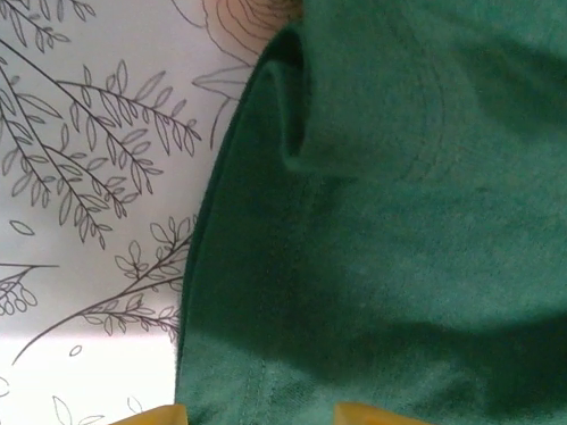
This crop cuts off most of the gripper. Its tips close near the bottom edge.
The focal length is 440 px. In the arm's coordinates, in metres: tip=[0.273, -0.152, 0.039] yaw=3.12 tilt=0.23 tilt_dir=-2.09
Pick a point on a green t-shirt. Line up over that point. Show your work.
Green t-shirt: at (401, 253)
Where the gripper would land: (251, 372)
Offset right in the picture ≈ 0.039 m
Offset up in the picture ≈ 0.030 m
Picture right, in the arm's axes = (cos(yaw), sin(yaw)) = (cos(3.12), sin(3.12)) = (-1.000, 0.022)
Picture up, in the arm's axes = (-sin(yaw), cos(yaw)) = (-0.022, -1.000)
Move = offset right · picture right + offset up · picture up = 0.039 · (-1.000, 0.022) + 0.030 · (-0.022, -1.000) = (-0.040, -0.029) m
Goal = tip + move = (0.273, -0.152) + (-0.040, -0.029) = (0.233, -0.181) m
Length of the move = √((-0.040)² + (-0.029)²) = 0.049 m
Lined up before moving (within 0.02 m)? 0.049 ≥ 0.02, so no
